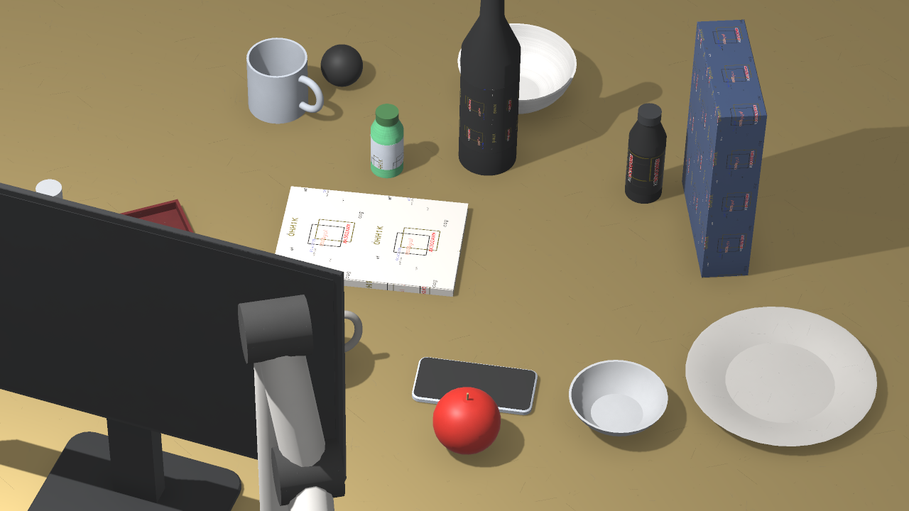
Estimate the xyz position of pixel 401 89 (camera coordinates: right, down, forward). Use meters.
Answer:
(-0.071, -0.223, 4.109)

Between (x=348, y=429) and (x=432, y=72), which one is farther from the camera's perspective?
(x=432, y=72)

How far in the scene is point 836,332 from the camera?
3.779 meters

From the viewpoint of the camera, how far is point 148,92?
409.5cm

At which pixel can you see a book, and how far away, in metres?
(376, 238), 3.887 metres

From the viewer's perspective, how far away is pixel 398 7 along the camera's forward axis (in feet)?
13.876

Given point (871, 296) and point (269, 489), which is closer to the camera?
point (269, 489)

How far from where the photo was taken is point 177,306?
330.2 centimetres

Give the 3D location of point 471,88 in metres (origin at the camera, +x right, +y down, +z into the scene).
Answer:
(0.021, -0.213, 3.896)

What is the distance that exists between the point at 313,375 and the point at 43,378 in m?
0.352

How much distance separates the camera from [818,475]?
3.631 m

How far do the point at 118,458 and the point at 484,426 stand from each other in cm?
43.0

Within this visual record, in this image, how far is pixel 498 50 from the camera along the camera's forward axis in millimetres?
3852

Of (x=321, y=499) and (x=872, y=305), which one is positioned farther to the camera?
(x=872, y=305)

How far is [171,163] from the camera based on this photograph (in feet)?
13.114

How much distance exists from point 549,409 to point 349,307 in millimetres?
297

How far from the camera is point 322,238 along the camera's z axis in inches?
152.98

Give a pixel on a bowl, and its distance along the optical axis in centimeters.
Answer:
(618, 397), 371.0 centimeters

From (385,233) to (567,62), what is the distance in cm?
38.8
